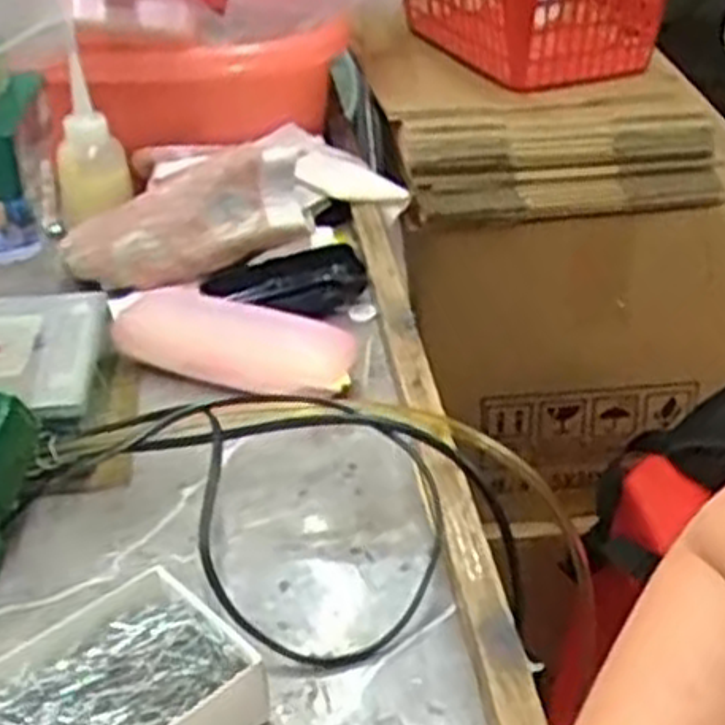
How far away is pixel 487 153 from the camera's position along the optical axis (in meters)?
0.818

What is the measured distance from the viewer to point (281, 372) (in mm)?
669

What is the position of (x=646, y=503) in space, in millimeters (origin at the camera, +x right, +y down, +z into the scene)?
(224, 112, 833)

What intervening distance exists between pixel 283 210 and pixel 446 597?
0.323 metres

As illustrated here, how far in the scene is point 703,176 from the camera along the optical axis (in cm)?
83.5

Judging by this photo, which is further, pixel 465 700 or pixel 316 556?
pixel 316 556

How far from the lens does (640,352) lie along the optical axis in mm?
915

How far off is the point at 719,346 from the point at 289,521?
20.16 inches

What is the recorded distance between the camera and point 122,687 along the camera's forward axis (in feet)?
1.409

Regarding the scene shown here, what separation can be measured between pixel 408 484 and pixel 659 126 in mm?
396

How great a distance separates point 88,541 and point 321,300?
24.0 centimetres

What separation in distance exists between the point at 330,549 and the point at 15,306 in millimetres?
243

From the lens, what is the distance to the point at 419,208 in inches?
32.02

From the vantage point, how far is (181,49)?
76.0 cm

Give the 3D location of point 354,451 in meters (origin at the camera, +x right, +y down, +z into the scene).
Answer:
(-0.004, 0.050, 0.608)

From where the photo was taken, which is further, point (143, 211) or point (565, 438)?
point (565, 438)

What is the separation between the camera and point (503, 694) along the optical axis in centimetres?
43.7

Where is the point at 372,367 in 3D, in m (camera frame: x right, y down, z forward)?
(0.006, 0.003, 0.675)

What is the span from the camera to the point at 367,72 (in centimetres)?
88.5

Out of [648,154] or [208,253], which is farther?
[648,154]

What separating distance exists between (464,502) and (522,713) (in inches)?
5.00

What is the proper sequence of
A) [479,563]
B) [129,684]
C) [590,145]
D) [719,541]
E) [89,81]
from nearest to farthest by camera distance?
[719,541] → [129,684] → [479,563] → [89,81] → [590,145]

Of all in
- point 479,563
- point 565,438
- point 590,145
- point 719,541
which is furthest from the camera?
point 565,438
